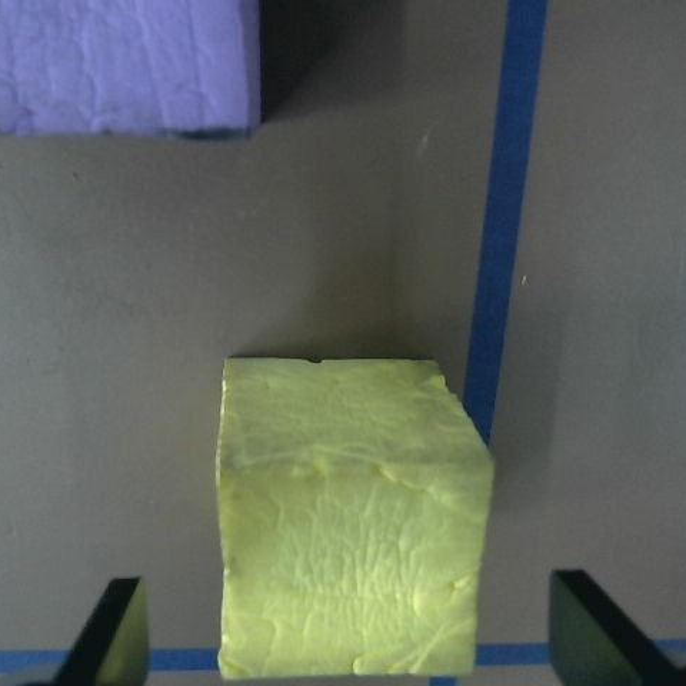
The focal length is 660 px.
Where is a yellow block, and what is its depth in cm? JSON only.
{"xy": [348, 536], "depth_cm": 14.5}
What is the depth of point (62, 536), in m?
0.217
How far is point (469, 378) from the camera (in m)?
0.201
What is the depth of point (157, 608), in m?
0.229
